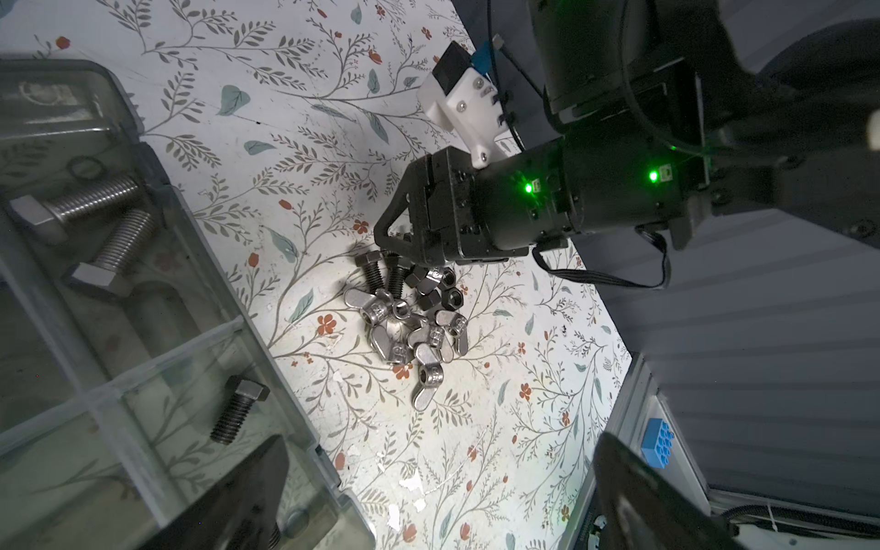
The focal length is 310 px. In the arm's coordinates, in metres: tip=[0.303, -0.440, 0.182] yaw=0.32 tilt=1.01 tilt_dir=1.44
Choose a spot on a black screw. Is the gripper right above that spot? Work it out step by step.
Black screw: at (365, 260)
Going straight down, the gripper lands at: (323, 436)
Offset right in the picture ≈ 0.025 m
Offset up in the picture ≈ 0.122 m
Picture right, in the arm's axes = (cos(yaw), sin(yaw)) = (cos(0.32), sin(0.32)) = (0.949, 0.315)
Picture up, in the arm's axes = (-sin(yaw), cos(yaw)) = (-0.315, 0.949)
Move = offset right × picture right + offset up × picture up = 0.025 × (0.949, 0.315) + 0.122 × (-0.315, 0.949) = (-0.015, 0.124) m
Target = tip + move = (0.303, -0.440) + (-0.015, 0.124) = (0.288, -0.316) m
Distance to move = √((-0.015)² + 0.124²) = 0.125 m
Lined up (within 0.02 m)? 0.125 ≥ 0.02, so no
